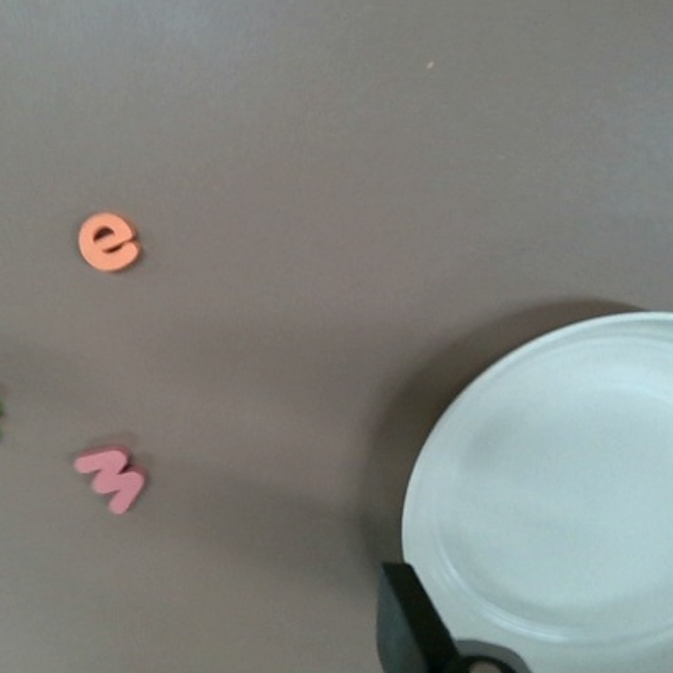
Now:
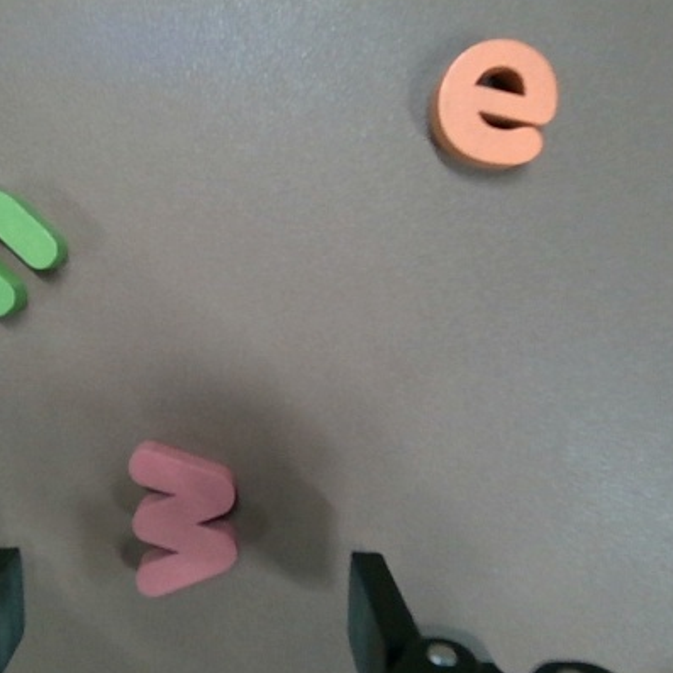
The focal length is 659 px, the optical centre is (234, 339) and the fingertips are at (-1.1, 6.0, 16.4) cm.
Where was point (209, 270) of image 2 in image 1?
[56, 373]
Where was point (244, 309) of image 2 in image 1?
[80, 379]
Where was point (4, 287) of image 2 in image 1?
out of view
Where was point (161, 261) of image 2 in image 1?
[36, 381]
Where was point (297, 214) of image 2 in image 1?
[67, 329]
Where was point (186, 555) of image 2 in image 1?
[124, 489]
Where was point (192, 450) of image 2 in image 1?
[100, 446]
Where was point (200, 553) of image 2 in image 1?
[129, 484]
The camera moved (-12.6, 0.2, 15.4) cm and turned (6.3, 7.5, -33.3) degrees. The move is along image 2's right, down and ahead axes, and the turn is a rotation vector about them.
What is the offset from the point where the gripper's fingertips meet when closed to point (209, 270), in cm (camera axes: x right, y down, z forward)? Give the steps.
In image 1: (56, 373)
Lens distortion: small
Corrected for the turn = (56, 373) rotated by (-6.3, -7.5, 33.3) degrees = (-46, 311)
Shift in x = -46 − 209 = -255 px
Pixels from centre = -46 − 234 = -280 px
Depth = (focal length × move right − pixels from centre × move ahead) / shift = (659 × (-12.6) − (-280) × 15.4) / (-255) = (-8303.4 − (-4312)) / (-255) = -3991.4 / (-255) = 15.7 cm
Right of the camera = (x − centre x) × depth / focal length = (209 − 234) × 15.7 / 659 = -0.6 cm
Down from the camera = (y − centre y) × depth / focal length = (270 − 339) × 15.7 / 659 = -1.6 cm
From the fingertips = (right, down, depth) − fingertips = (-0.6, -1.6, 15.7) − (-1.1, 6.0, 16.4) = (0.5, -7.6, -0.7) cm
Between the fingers? no
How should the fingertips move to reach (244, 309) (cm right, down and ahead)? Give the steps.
In image 1: (80, 379)
Lens distortion: small
Corrected for the turn = (80, 379) rotated by (-6.3, -7.5, 33.3) degrees = (-28, 330)
Shift in x = -28 − 244 = -272 px
Pixels from centre = -28 − 234 = -262 px
Depth = (focal length × move right − pixels from centre × move ahead) / shift = (659 × (-12.6) − (-262) × 15.4) / (-272) = (-8303.4 − (-4034.8)) / (-272) = -4268.6 / (-272) = 15.7 cm
Right of the camera = (x − centre x) × depth / focal length = (244 − 234) × 15.7 / 659 = 0.2 cm
Down from the camera = (y − centre y) × depth / focal length = (309 − 339) × 15.7 / 659 = -0.7 cm
From the fingertips = (right, down, depth) − fingertips = (0.2, -0.7, 15.7) − (-1.1, 6.0, 16.4) = (1.3, -6.7, -0.7) cm
Between the fingers? no
